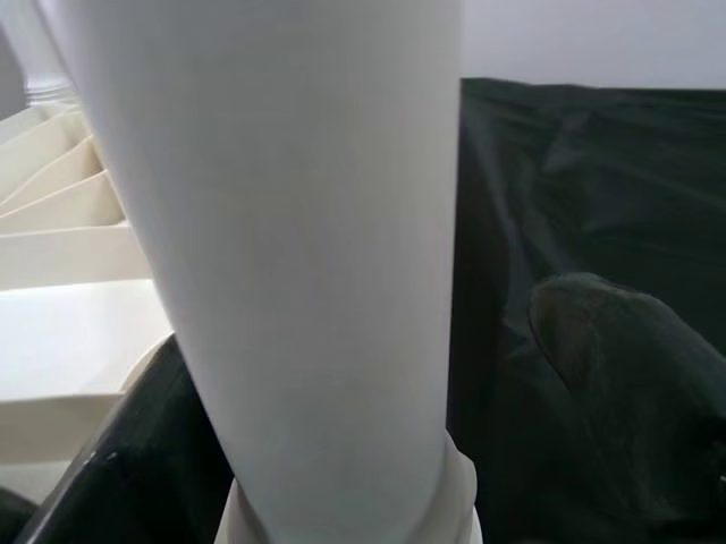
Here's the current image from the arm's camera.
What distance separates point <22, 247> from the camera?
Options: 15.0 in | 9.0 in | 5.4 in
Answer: 9.0 in
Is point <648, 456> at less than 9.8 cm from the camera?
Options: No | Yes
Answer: Yes
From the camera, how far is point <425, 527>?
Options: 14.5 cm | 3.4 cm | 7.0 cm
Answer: 7.0 cm
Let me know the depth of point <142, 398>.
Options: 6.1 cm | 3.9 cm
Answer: 6.1 cm
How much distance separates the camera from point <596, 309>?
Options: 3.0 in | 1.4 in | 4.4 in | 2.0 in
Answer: 3.0 in
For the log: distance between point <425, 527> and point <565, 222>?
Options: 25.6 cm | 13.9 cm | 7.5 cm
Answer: 25.6 cm
